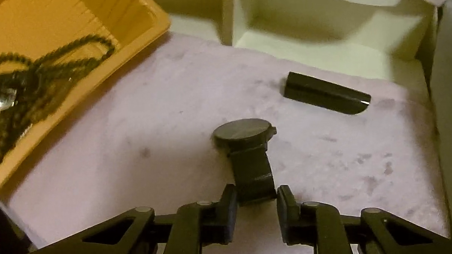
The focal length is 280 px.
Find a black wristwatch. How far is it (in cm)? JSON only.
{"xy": [245, 135], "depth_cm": 18.4}
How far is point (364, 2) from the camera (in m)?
0.225
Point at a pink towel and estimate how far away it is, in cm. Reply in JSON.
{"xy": [169, 105], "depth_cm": 23.7}
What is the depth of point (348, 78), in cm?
28.1
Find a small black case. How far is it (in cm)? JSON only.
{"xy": [326, 92], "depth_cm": 24.1}
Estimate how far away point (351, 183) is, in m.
0.200
